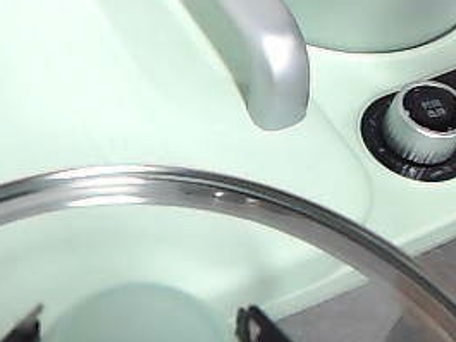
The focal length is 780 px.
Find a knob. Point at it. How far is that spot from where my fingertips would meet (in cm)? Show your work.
Where the fingertips would meet: at (146, 339), depth ≈ 12.3 cm
Knob: at (427, 117), depth ≈ 34.2 cm
Forward = object depth - fingertip depth = 34.2 - 12.3 = 21.9 cm
Right of the fingertips ≈ 12.4 cm
Down from the fingertips ≈ -4.5 cm
Total distance = √(forward² + right² + down²) = √(21.9² + 12.4² + (-4.5)²) = 25.6 cm
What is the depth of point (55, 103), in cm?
31.8
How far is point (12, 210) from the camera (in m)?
0.186
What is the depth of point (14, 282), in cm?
27.1
